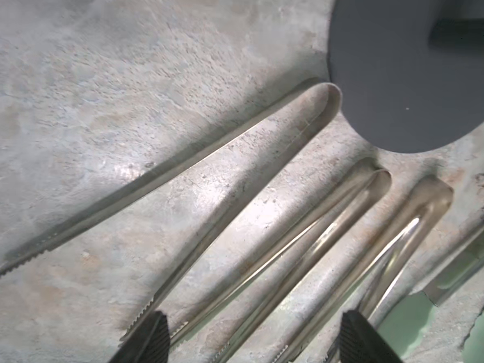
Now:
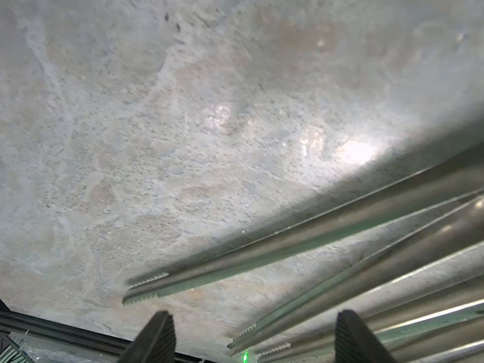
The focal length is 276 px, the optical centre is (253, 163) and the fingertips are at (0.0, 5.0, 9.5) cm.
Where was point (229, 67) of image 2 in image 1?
[147, 7]
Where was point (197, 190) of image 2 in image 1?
[108, 119]
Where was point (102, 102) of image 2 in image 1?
[32, 22]
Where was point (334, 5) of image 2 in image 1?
out of view
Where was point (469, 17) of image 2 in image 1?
out of view
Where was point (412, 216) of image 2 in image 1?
[273, 143]
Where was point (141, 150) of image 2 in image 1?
[60, 73]
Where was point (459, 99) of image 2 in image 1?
[286, 49]
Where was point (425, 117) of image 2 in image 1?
[270, 61]
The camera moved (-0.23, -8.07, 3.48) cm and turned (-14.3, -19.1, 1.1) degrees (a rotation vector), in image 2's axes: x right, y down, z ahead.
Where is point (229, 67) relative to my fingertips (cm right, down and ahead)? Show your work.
In image 1: (147, 7)
Lens distortion: small
With the camera's turn undone = (147, 7) rotated by (14.3, 19.1, -1.1) degrees = (230, -82)
Parallax in y = -82 - 67 = -149 px
Pixels from centre = -82 - 163 = -245 px
Depth = (focal length · move down - pixels from centre · move ahead) / parallax = (276 · (-8.07) - (-245) · 3.48) / (-149) = (-2227.32 - (-852.6)) / (-149) = -1374.72 / (-149) = 9.2 cm
Right of the camera ≈ -0.8 cm
Down from the camera ≈ -3.0 cm
From the fingertips = (right, down, depth) - fingertips = (-0.8, -3.0, 9.2) - (0.0, 5.0, 9.5) = (-0.8, -8.0, -0.3) cm
Between the fingers? no
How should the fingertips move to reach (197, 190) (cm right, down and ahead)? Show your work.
In image 1: (108, 119)
Lens distortion: small
With the camera's turn undone = (108, 119) rotated by (14.3, 19.1, -1.1) degrees = (204, 55)
Parallax in y = 55 - 190 = -135 px
Pixels from centre = 55 - 163 = -108 px
Depth = (focal length · move down - pixels from centre · move ahead) / parallax = (276 · (-8.07) - (-108) · 3.48) / (-135) = (-2227.32 - (-375.84)) / (-135) = -1851.48 / (-135) = 13.7 cm
Right of the camera = (x - centre x) · depth / focal length = (197 - 253) · 13.7 / 276 = -2.8 cm
Down from the camera = (y - centre y) · depth / focal length = (190 - 163) · 13.7 / 276 = 1.3 cm
From the fingertips = (right, down, depth) - fingertips = (-2.8, 1.3, 13.7) - (0.0, 5.0, 9.5) = (-2.8, -3.7, 4.2) cm
Between the fingers? no
